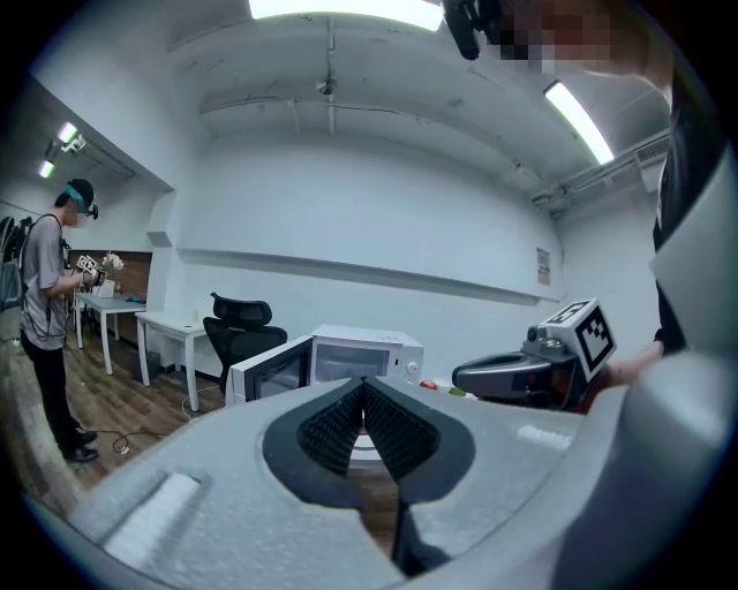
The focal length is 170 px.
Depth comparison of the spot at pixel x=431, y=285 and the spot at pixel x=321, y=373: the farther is the spot at pixel x=431, y=285.
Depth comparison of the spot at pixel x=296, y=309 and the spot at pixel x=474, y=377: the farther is the spot at pixel x=296, y=309.
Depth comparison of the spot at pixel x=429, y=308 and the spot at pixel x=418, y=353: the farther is the spot at pixel x=429, y=308.
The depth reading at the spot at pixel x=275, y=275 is 1.71 metres.
